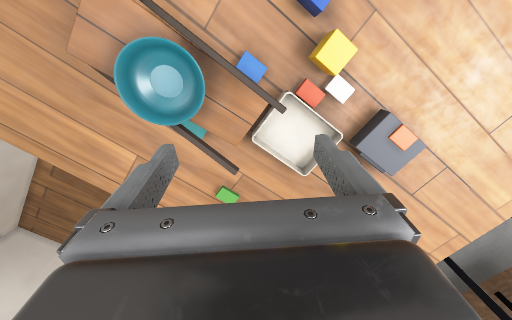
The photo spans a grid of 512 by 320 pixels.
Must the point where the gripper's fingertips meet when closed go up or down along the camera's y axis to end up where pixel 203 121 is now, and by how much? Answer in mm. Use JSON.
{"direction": "up", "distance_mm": 61}

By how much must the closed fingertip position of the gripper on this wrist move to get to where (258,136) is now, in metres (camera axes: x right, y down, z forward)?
(0.014, -0.043, 0.274)

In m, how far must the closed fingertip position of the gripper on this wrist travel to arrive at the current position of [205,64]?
0.220

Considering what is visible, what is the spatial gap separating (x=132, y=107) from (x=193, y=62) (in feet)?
0.354

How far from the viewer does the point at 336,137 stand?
0.423 meters

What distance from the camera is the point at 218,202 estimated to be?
51.5cm

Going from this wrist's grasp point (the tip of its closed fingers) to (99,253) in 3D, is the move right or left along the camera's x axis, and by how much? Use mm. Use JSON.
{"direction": "left", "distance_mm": 39}

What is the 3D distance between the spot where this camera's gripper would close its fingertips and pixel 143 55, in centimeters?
23.5

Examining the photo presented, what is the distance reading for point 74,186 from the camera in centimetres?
138.1

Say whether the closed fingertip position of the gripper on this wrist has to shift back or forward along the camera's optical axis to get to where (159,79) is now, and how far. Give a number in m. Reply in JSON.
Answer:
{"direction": "forward", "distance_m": 0.145}

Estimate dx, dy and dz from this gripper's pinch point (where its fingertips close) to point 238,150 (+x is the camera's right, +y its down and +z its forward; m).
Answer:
(-0.031, -0.013, 0.291)

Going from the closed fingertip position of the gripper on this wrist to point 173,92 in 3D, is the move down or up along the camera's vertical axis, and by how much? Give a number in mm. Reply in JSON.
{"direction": "up", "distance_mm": 99}

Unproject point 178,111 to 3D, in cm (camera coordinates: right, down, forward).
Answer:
(-12.5, -7.8, 32.4)

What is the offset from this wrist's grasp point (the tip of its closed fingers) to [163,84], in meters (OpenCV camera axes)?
(-0.135, -0.109, 0.149)

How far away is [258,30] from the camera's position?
357 millimetres

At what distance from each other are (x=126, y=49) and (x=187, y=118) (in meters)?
0.109

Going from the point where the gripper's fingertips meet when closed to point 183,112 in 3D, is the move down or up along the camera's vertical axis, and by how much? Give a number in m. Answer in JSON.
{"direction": "up", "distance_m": 0.067}

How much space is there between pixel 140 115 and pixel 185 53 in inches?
4.30

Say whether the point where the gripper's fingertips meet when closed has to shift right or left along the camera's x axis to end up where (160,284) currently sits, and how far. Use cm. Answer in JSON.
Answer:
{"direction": "left", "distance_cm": 1.6}

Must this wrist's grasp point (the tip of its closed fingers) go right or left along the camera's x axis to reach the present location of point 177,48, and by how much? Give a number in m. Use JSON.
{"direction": "left", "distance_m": 0.095}
